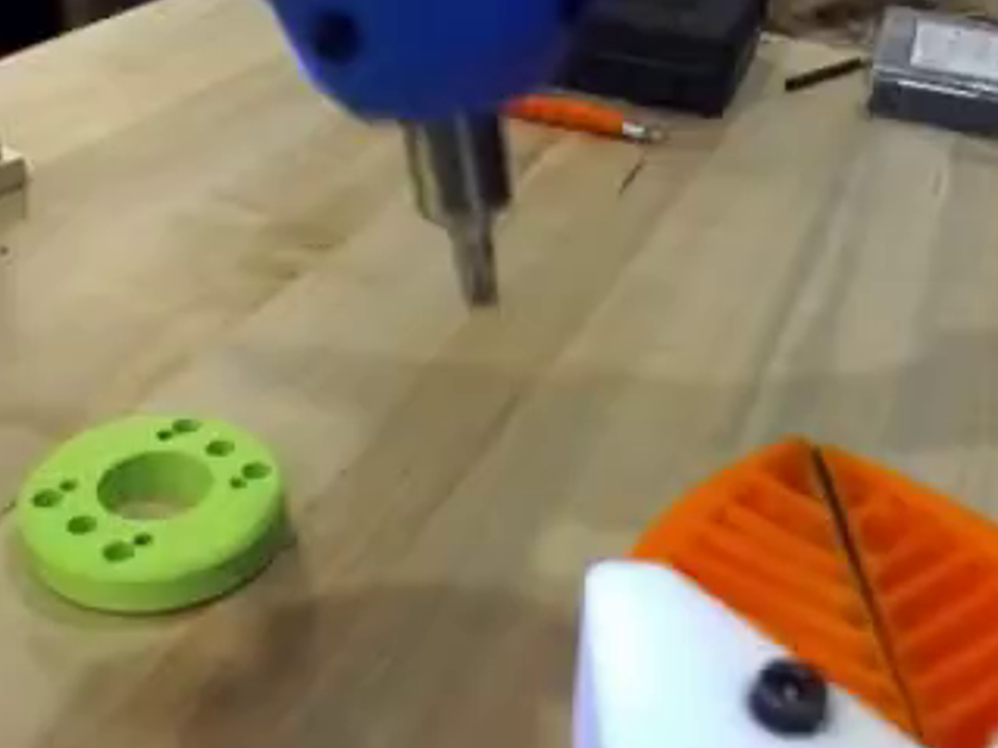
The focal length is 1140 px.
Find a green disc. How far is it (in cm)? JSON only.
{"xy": [154, 499], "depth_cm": 40.8}
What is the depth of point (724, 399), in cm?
50.5
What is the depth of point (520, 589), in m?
0.398
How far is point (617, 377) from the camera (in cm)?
51.1
